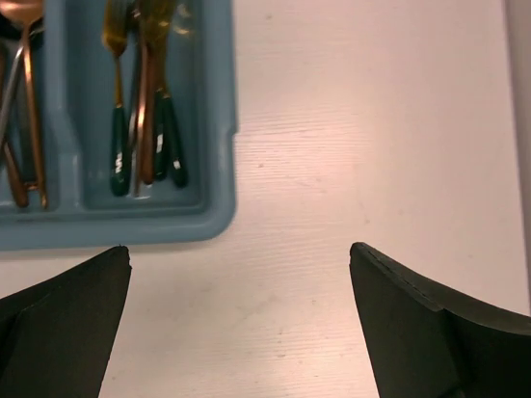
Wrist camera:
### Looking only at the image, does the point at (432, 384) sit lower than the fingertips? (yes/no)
Yes.

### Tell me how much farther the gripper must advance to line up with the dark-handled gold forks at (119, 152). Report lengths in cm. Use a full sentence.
The axial distance from the jaws to the dark-handled gold forks at (119, 152) is 18.2 cm.

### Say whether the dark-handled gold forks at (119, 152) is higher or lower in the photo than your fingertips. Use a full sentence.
In the photo, the dark-handled gold forks at (119, 152) appears higher than the fingertips.

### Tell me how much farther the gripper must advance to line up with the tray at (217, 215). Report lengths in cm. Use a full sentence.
The axial distance from the jaws to the tray at (217, 215) is 9.8 cm.

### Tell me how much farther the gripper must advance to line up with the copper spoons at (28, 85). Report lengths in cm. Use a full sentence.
The axial distance from the jaws to the copper spoons at (28, 85) is 21.0 cm.

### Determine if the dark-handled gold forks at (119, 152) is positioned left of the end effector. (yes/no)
Yes

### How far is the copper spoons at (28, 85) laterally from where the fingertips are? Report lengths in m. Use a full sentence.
Compared with the fingertips, the copper spoons at (28, 85) sits off to the side by 0.189 m to the left.

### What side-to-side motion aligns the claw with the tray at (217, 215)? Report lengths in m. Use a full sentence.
The lateral offset of the tray at (217, 215) from the gripper fingertips is 0.021 m to the left.

